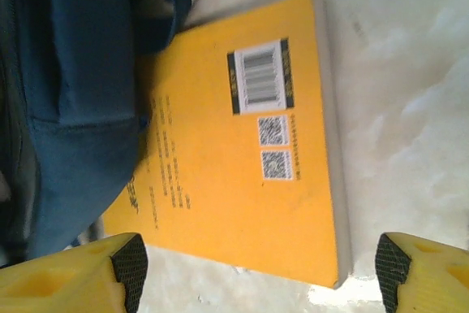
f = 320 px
Relative to the claw's center line in the wrist camera, how far up or down is the barcode near (260,76)? [meters]
Answer: Shift 0.025 meters up to line up.
How much more must the gripper move forward for its fingers to be level with the barcode near (260,76)? [meters]
Answer: Roughly 0.091 meters ahead of the tips.
